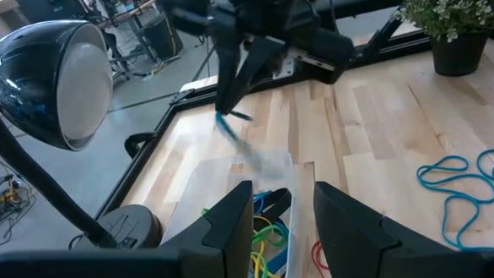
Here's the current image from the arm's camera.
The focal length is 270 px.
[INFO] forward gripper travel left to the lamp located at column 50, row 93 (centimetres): 12.6
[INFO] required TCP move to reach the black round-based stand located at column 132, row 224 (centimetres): 20.0 to the left; 19.3 down; 24.3 forward
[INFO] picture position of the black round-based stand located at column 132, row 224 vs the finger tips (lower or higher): lower
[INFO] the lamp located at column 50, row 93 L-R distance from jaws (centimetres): 18.3 to the left
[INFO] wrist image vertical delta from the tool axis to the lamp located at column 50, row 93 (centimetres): 2.0 up
